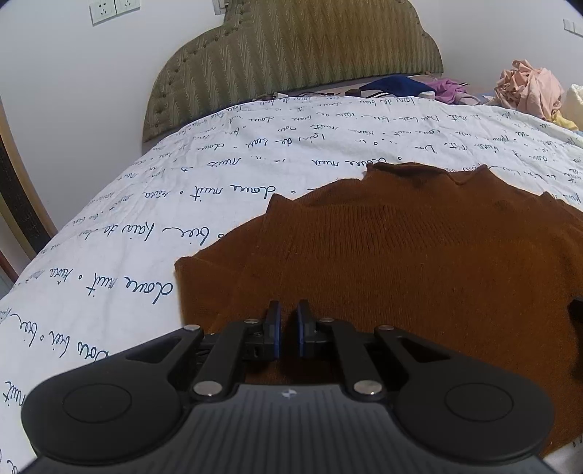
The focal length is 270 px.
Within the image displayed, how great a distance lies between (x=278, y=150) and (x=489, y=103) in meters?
1.19

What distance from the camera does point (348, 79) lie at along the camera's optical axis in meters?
1.14

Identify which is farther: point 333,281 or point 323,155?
point 323,155

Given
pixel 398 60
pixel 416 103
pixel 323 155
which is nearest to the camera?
pixel 323 155

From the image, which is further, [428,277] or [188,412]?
[428,277]

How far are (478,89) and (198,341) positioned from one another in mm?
1760

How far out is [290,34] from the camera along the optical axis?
865 millimetres

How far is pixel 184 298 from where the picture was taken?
0.16 m

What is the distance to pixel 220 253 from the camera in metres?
0.21

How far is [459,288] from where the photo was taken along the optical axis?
15.0cm

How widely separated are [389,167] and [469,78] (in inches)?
83.41

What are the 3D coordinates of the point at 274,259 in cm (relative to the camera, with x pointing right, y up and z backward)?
(-1.0, -1.3, -19.7)

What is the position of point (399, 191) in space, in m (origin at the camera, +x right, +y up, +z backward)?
(0.110, 0.049, -0.250)

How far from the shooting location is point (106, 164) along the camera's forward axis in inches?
29.69

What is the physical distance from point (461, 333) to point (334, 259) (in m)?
0.10

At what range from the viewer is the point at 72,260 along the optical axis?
8.45 inches

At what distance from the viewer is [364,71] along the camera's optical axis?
3.864 ft

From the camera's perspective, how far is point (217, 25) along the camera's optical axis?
0.74 metres

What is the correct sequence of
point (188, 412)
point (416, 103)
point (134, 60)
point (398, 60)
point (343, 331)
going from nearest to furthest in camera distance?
point (188, 412) < point (343, 331) < point (416, 103) < point (134, 60) < point (398, 60)

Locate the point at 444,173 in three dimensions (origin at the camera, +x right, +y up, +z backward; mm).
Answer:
(172, 76, -257)

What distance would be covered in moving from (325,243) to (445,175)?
6.65 inches

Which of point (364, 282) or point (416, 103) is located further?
point (416, 103)

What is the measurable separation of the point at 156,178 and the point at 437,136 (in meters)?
0.43
